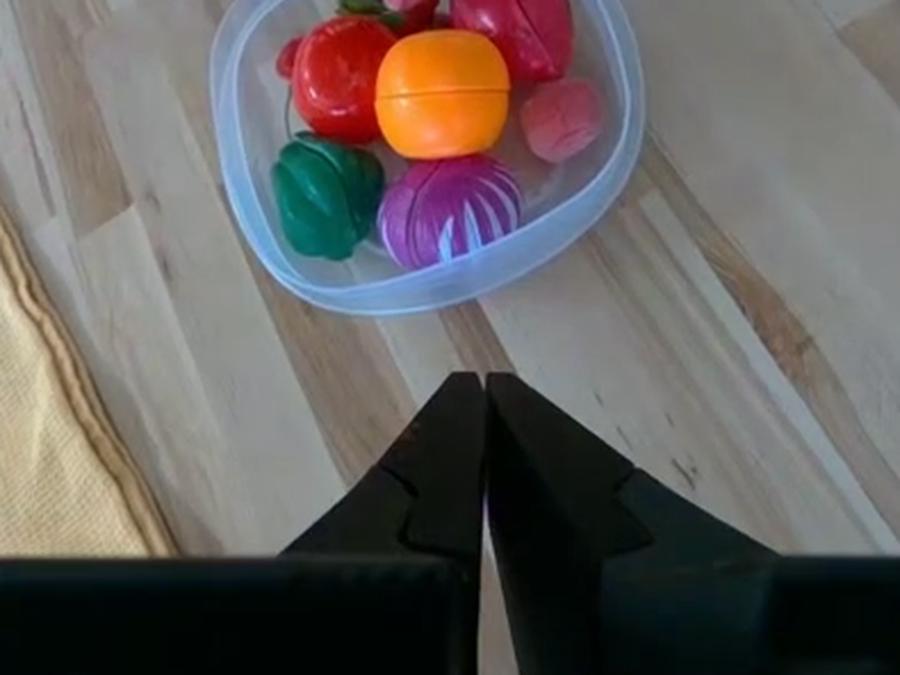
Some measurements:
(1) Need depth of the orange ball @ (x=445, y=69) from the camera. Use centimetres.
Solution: approx. 27.0 cm
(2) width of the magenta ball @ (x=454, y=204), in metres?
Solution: approx. 0.037 m
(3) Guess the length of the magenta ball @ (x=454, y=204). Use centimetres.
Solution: approx. 5.5 cm
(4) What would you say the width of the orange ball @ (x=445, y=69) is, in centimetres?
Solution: approx. 4.9 cm
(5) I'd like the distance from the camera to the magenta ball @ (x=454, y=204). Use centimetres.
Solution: approx. 27.6 cm
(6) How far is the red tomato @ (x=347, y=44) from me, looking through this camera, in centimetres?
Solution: approx. 29.6 cm
